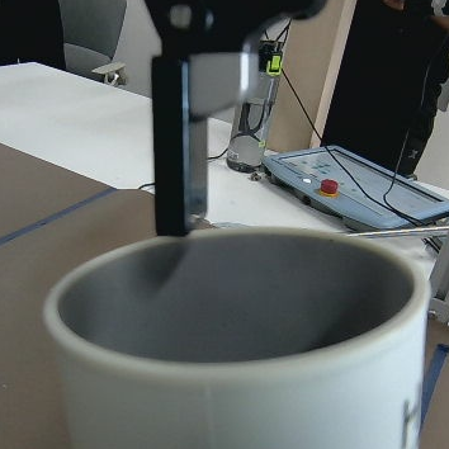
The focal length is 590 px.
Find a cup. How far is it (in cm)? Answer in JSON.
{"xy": [275, 345], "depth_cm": 15.6}
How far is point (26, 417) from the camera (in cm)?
38.1
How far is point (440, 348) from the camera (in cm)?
51.2
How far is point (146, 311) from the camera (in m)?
0.152
